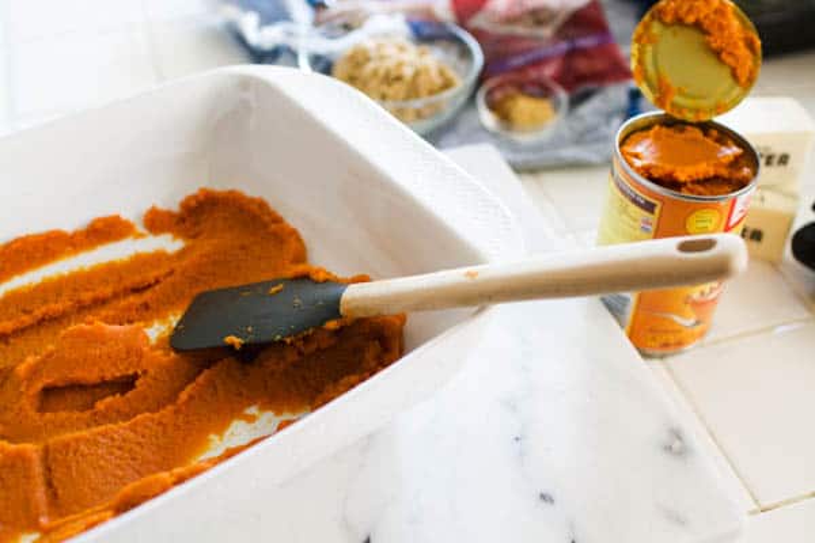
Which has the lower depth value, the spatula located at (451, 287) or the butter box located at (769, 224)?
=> spatula
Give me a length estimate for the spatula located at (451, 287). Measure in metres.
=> 0.256
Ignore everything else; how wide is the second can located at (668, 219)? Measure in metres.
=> 0.074
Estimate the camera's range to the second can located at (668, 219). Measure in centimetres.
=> 62.3
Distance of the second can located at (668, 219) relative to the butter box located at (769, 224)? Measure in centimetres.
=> 14.3
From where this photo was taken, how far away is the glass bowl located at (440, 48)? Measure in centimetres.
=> 94.3
